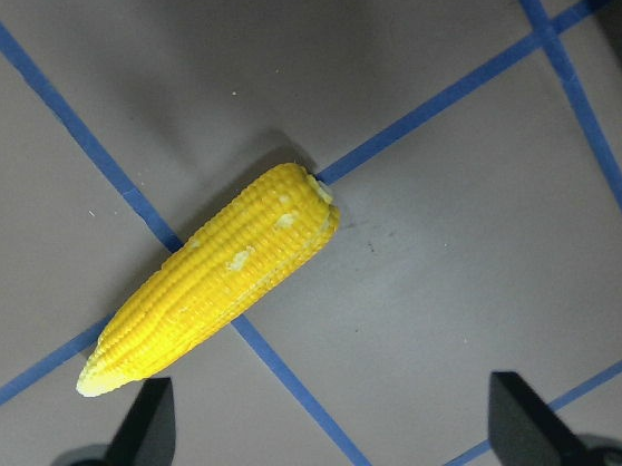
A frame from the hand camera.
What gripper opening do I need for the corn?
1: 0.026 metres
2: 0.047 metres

2

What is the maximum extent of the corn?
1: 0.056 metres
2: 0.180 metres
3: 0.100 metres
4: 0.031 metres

2

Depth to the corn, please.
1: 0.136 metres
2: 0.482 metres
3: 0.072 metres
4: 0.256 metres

4

